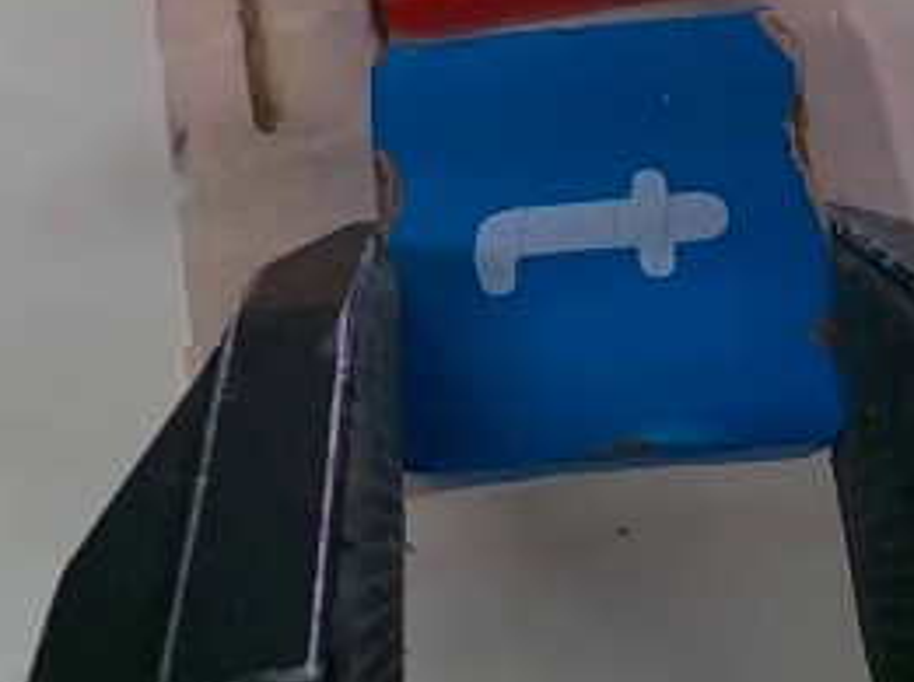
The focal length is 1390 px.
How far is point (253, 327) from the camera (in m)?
0.082
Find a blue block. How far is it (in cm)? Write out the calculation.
Position in the image: (607, 316)
Opposite edges: (585, 29), (628, 464)
Size in pixels = sqrt((628 - 585)**2 + (464 - 29)**2) = 437 px
True size ~ 3.2 cm
Distance from the camera = focal length * true size / size in pixels = 1390 * 3.2 / 437 = 10.2 cm
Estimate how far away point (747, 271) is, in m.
0.095
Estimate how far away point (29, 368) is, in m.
0.119
